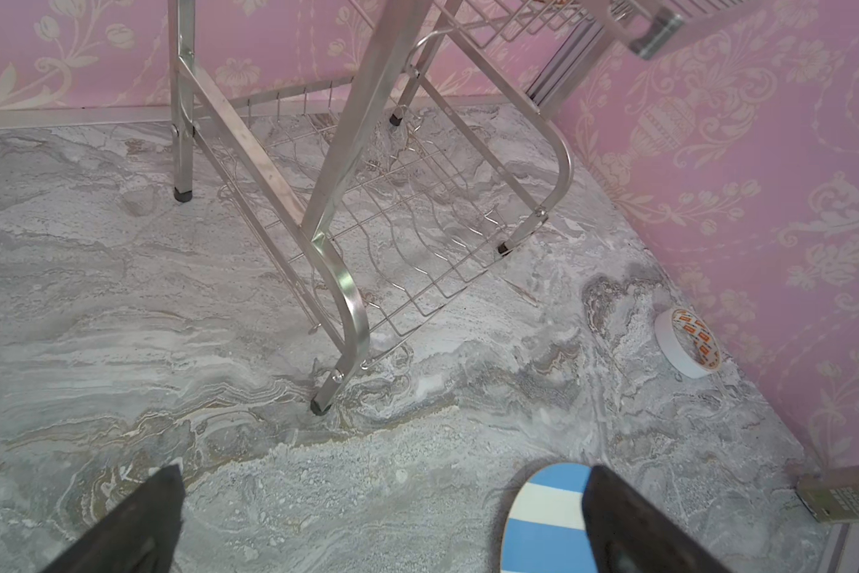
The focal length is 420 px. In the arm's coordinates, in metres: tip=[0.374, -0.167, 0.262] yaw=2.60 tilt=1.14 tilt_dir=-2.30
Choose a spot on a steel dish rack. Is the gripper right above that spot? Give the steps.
Steel dish rack: pixel (384, 215)
Going straight down, the gripper lands at: (238, 551)
Gap right in the image ≈ 0.106 m
Gap up in the image ≈ 0.307 m
Image right, in the arm's axes = (cos(yaw), sin(yaw)) = (cos(2.60), sin(2.60)) = (-0.857, 0.516)
Image up, in the arm's axes = (-sin(yaw), cos(yaw)) = (-0.516, -0.857)
Move = gap right · image right + gap up · image up = 0.106 · (-0.857, 0.516) + 0.307 · (-0.516, -0.857) = (-0.249, -0.208) m
Target = tip + move = (0.374, -0.167) + (-0.249, -0.208) = (0.125, -0.375) m
Length of the move = √((-0.249)² + (-0.208)²) = 0.324 m
Lined up (within 0.02 m)? 0.324 ≥ 0.02, so no
